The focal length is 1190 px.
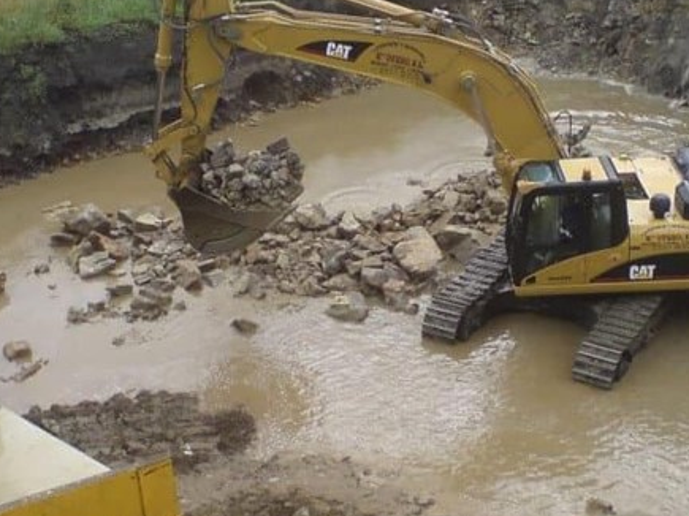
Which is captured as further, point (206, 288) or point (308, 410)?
point (206, 288)

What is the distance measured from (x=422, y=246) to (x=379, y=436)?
355 centimetres

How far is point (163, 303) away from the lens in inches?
511

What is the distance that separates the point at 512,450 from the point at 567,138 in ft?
19.7

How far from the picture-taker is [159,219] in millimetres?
15054

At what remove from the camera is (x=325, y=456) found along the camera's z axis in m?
10.3

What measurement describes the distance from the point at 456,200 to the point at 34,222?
18.6ft

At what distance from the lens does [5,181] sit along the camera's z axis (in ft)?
57.1

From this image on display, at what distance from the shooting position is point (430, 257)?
13489 mm

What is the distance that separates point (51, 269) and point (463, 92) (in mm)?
5500

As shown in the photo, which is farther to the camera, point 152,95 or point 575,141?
point 152,95

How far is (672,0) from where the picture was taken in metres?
22.1

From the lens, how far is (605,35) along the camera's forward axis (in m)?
23.0

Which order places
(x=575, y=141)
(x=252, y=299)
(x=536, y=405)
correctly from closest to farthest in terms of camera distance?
(x=536, y=405)
(x=252, y=299)
(x=575, y=141)

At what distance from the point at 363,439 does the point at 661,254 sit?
11.4 ft

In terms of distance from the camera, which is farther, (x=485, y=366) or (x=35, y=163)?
(x=35, y=163)

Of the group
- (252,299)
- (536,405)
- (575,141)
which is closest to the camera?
(536,405)

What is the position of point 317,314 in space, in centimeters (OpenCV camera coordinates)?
(-29, 60, 1279)

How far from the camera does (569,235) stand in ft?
37.8

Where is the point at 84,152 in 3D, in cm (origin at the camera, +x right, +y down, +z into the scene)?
(-400, -162, 1840)

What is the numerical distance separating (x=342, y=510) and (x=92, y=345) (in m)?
4.15

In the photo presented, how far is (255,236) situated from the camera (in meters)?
12.4

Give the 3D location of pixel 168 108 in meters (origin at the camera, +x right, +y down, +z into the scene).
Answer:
(-2.79, -2.38, 19.00)
